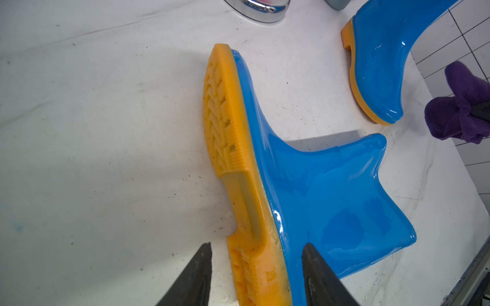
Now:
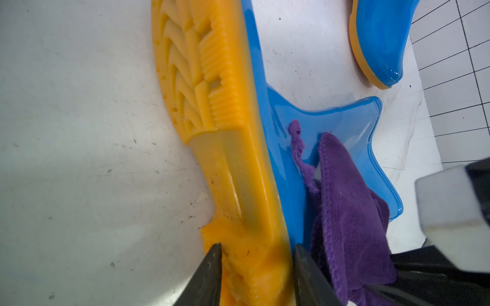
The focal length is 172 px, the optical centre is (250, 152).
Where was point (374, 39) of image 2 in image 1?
[371, 86]
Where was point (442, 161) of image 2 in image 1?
[480, 192]
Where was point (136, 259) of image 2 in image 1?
[186, 253]
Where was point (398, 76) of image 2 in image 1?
[398, 114]
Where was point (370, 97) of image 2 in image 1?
[372, 134]
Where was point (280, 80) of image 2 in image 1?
[288, 128]
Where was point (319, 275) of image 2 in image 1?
on the gripper
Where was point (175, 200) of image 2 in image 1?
[211, 215]
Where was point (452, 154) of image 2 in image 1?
[487, 185]
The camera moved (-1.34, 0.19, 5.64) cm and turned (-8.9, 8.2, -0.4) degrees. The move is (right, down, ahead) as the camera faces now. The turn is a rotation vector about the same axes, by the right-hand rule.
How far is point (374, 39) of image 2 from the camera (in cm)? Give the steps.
Match in image 1: (371, 86)
Lens distortion: small, but non-square pixels can throw off triangulation
Depth ≈ 26.2 cm
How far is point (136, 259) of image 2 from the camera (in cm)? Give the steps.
Match in image 1: (186, 253)
Lens distortion: small, but non-square pixels can throw off triangulation
Depth ≈ 10.2 cm
